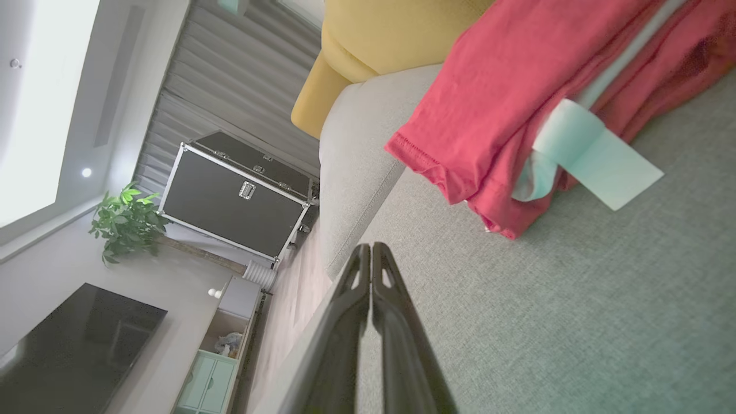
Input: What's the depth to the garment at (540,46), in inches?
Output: 5.7 in.
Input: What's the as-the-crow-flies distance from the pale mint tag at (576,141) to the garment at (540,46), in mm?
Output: That's roughly 56 mm.
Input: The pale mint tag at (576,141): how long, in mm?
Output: I'd put the pale mint tag at (576,141) at 55 mm.
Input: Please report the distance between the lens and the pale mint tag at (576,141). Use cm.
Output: It's about 13.2 cm away.
